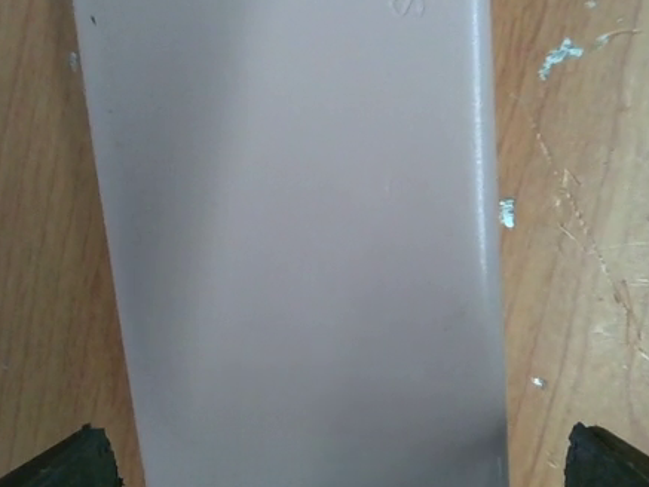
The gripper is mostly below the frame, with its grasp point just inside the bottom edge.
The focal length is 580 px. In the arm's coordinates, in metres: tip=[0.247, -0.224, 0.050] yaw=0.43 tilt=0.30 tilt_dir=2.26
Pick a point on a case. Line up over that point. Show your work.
Case: pixel (299, 250)
Spot straight below the gripper: (342, 440)
Error right in the picture ≈ -0.007 m
Error up in the picture ≈ 0.034 m
Picture right, in the arm's axes = (cos(yaw), sin(yaw)) = (cos(0.43), sin(0.43)) = (0.909, 0.417)
Picture up, in the arm's axes = (-sin(yaw), cos(yaw)) = (-0.417, 0.909)
Move = error right · picture right + error up · picture up = -0.007 · (0.909, 0.417) + 0.034 · (-0.417, 0.909) = (-0.021, 0.028) m
New position = tip + move = (0.247, -0.224) + (-0.021, 0.028) = (0.226, -0.196) m
Distance to move = √((-0.021)² + 0.028²) = 0.035 m
Already lined up (within 0.02 m)? 0.035 ≥ 0.02, so no
